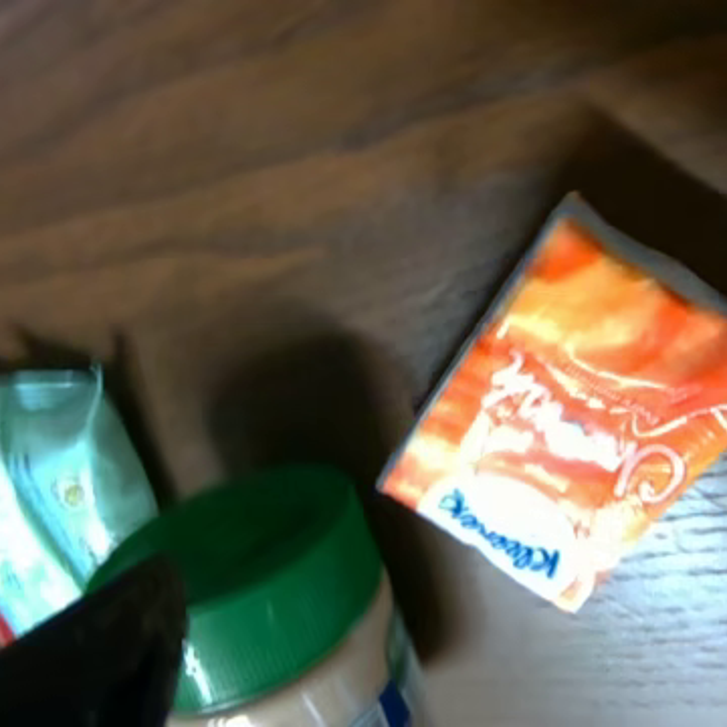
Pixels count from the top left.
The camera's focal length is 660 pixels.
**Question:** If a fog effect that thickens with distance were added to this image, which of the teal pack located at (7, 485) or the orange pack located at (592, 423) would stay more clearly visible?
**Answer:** the orange pack

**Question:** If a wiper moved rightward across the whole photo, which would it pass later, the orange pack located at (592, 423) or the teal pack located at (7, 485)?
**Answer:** the orange pack

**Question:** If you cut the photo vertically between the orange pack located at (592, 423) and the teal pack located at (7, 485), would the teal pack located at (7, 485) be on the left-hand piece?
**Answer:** yes

